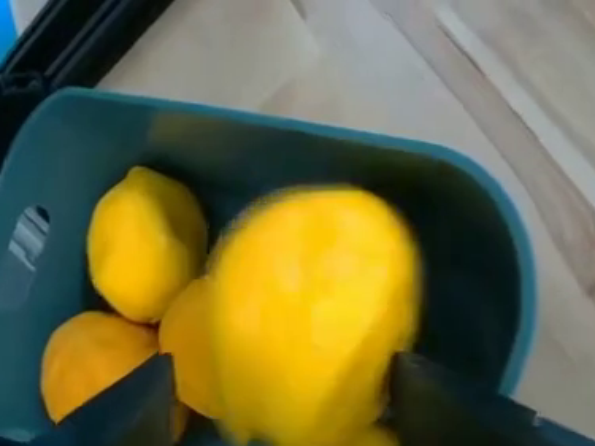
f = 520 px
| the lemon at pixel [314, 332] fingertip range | 1cm |
